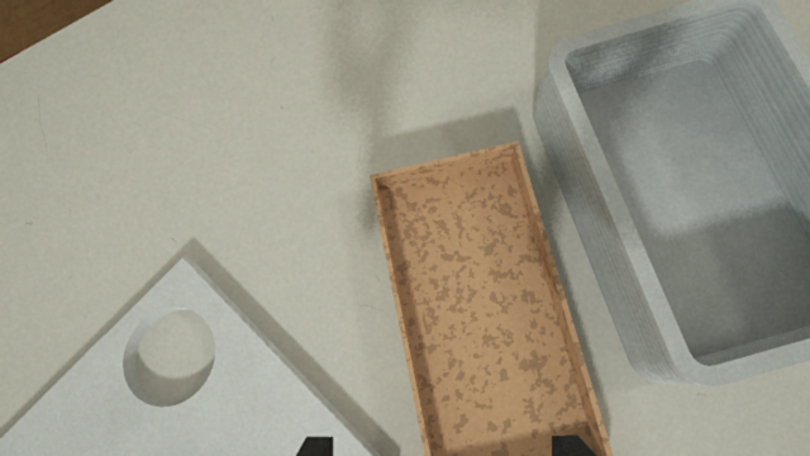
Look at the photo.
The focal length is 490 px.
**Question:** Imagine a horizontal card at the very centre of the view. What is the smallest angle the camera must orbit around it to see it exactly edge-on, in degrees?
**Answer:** 73°.

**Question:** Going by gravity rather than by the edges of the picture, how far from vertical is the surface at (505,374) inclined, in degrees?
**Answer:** 90°.

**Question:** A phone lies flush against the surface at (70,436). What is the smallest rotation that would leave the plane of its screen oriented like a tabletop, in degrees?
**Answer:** 0°.

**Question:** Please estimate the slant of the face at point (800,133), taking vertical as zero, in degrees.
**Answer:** 0°.

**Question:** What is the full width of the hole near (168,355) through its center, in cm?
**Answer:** 3.8 centimeters.

